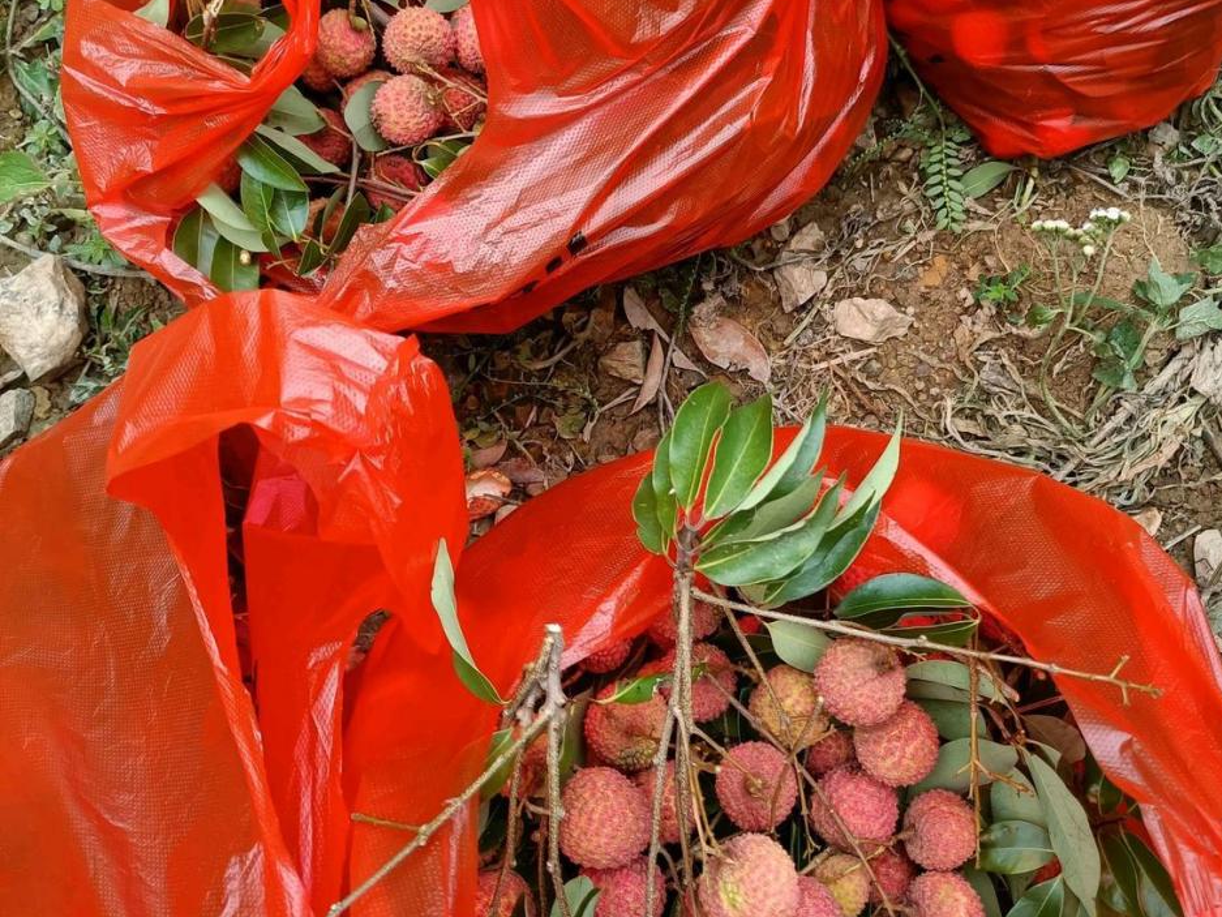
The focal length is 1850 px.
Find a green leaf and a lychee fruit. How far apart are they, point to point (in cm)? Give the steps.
Green leaf: pixel (455, 628), depth ~ 60.4 cm
Lychee fruit: pixel (603, 818), depth ~ 63.3 cm
Gap in the image plane ~ 8.5 cm
Depth gap = 63.3 - 60.4 = 2.9 cm
Total distance = sqrt(gap in the image plane**2 + depth gap**2) = sqrt(8.5**2 + 2.9**2) = 9.0 cm
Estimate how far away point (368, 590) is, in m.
0.664
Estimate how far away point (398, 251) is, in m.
0.699
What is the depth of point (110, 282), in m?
0.864
